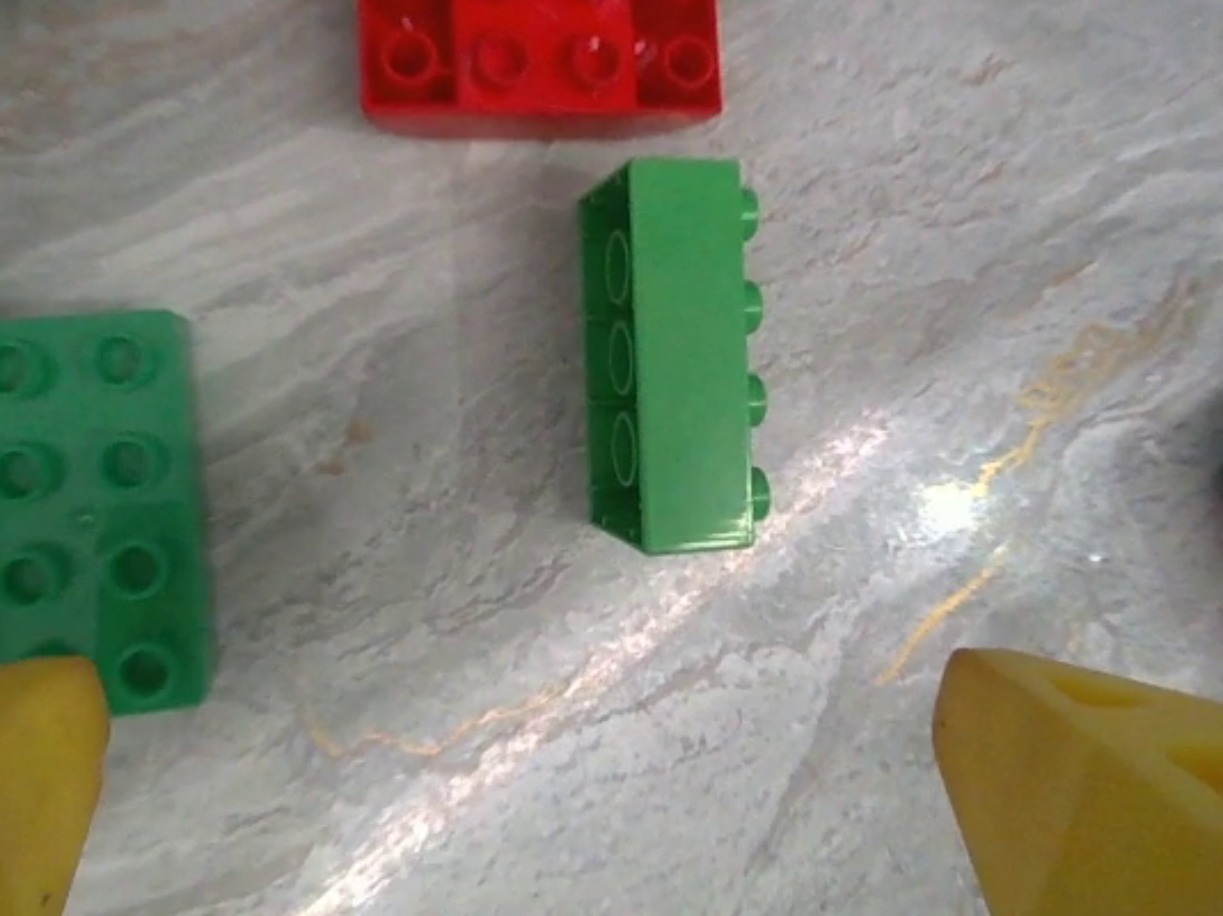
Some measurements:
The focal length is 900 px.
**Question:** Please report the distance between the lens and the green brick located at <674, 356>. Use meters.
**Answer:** 0.143 meters

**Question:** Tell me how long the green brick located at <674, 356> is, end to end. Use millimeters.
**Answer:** 63 millimeters

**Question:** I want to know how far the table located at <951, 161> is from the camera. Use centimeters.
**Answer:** 18.8 centimeters

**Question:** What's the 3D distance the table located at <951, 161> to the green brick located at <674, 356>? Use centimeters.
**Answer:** 9.1 centimeters

